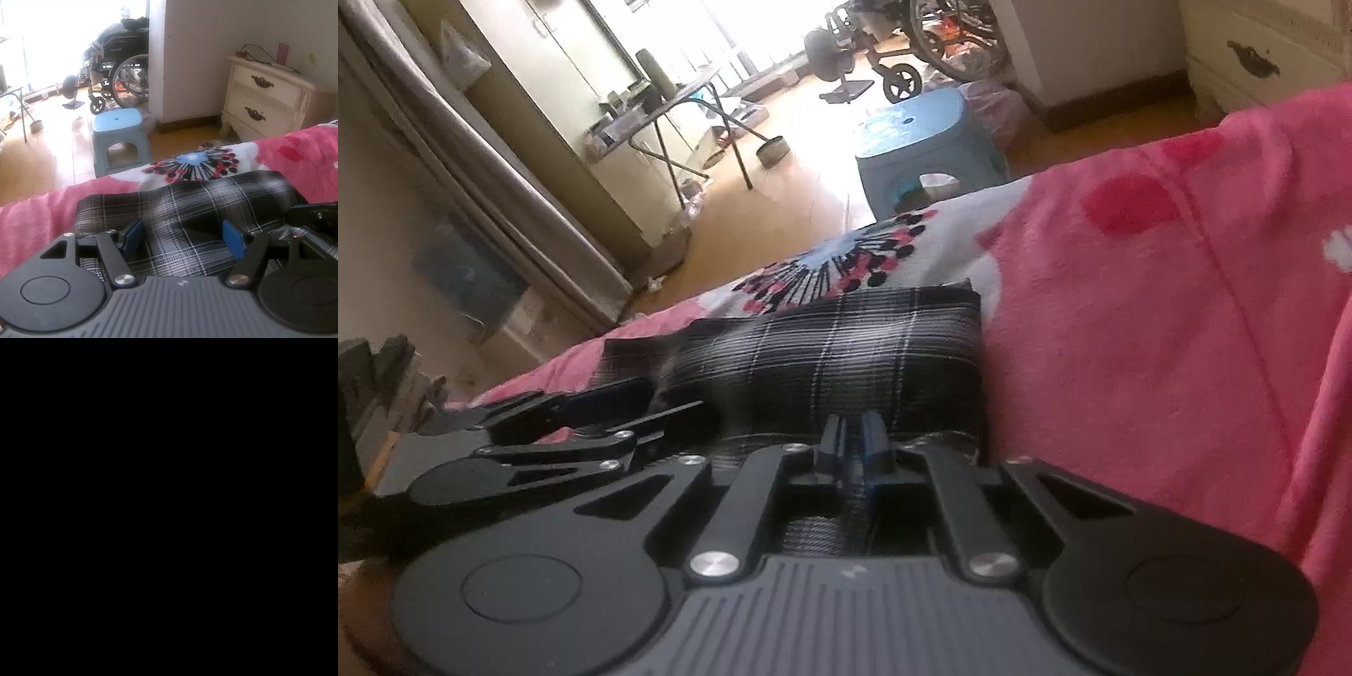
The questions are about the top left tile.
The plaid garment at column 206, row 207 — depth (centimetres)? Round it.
About 15 cm.
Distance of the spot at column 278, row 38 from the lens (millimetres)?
About 916 mm.
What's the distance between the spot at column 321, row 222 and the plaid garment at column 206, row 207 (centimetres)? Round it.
About 10 cm.
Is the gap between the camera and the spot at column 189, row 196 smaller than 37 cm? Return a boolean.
True
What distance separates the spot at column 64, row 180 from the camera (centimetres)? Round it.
About 97 cm.
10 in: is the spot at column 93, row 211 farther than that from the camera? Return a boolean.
False
